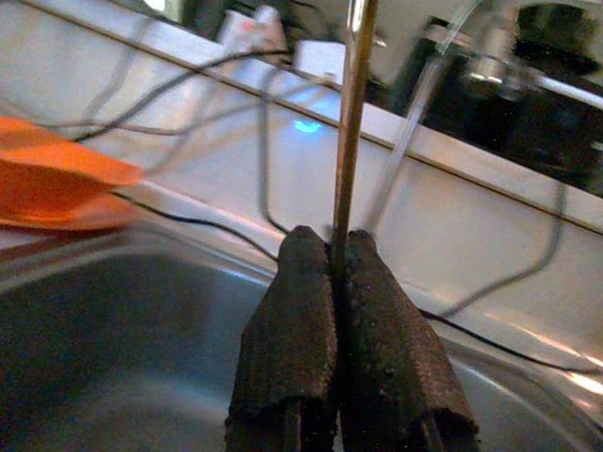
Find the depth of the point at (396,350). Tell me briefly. Close to 61 mm.
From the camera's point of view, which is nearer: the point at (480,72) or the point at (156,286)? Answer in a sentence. It's the point at (480,72).
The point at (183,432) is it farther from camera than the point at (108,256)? yes
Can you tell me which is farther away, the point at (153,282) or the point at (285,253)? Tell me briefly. Probably the point at (153,282).
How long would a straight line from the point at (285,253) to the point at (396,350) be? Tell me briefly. About 33 mm.
